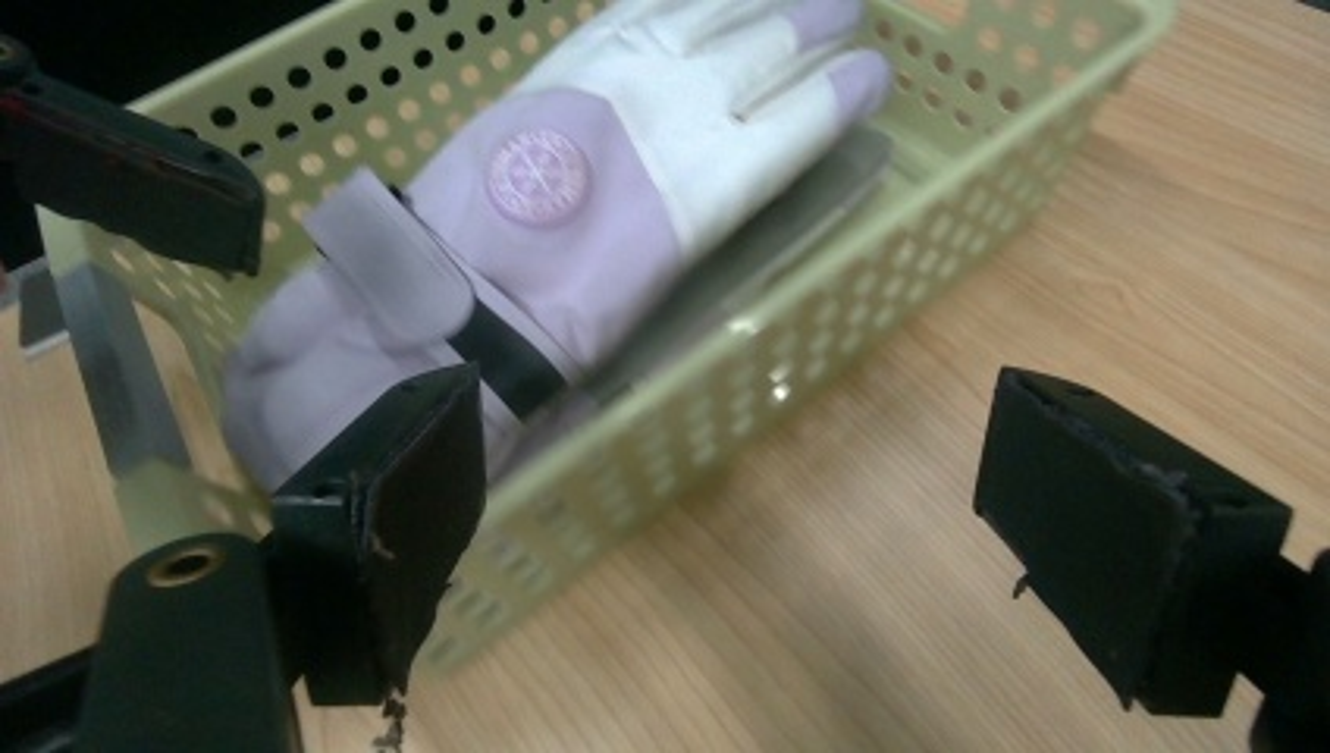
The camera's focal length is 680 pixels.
[INFO] true width of the round embossed badge at (x=537, y=164): 2.8 cm
[INFO] closest between the glove at (x=694, y=95) and the basket at (x=349, y=92): The glove
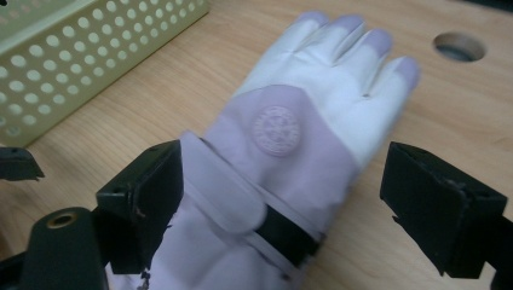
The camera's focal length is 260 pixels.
[INFO] closest between the pale green perforated basket at (x=75, y=41) and the glove at (x=300, y=129): The glove
